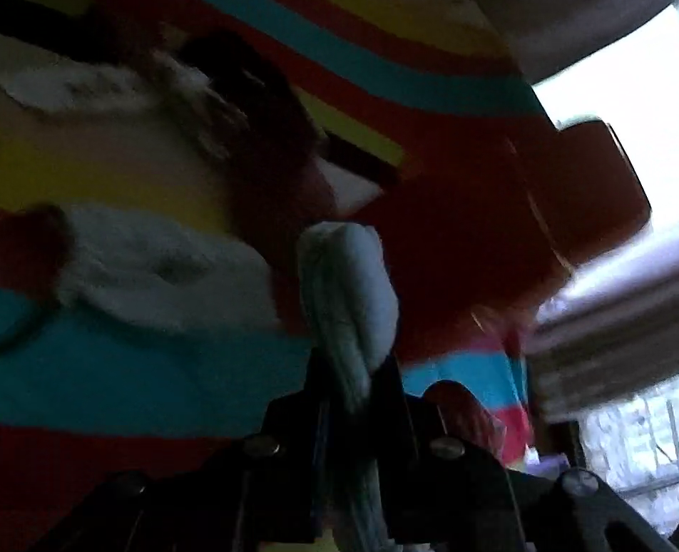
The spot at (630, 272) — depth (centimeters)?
101.7 centimeters

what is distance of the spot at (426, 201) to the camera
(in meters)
0.263 meters

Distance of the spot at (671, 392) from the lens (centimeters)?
145.7 centimeters

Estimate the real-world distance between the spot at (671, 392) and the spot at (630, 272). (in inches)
37.0 inches

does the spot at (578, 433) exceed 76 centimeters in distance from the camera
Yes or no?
Yes

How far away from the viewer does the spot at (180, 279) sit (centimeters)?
22.1 centimeters

